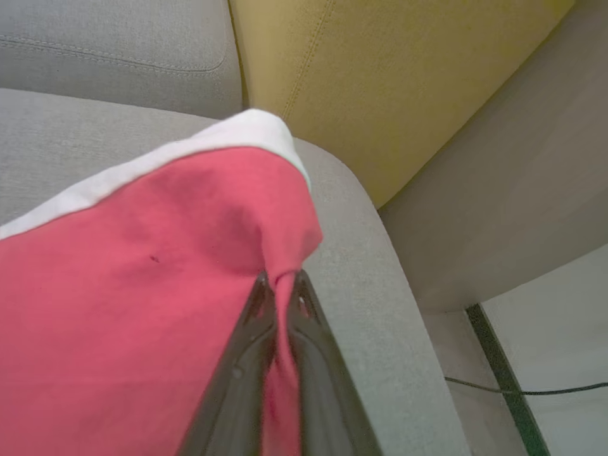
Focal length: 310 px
Which is farther out, the surface at (x=360, y=342) or the surface at (x=189, y=16)? Return JSON.
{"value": "surface at (x=189, y=16)"}

Is the surface at (x=606, y=200) more than 70 cm from where the picture was taken? Return JSON.
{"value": false}

What's the depth of the surface at (x=392, y=381) in this frame in cm? Return JSON.
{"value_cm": 21.7}

I'm checking: the surface at (x=6, y=283) further than 5 cm from the camera? Return JSON.
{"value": true}

Kindly provide the distance between the surface at (x=554, y=348) and the surface at (x=606, y=200). (Unit: cm) Return JSON.
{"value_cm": 35.8}

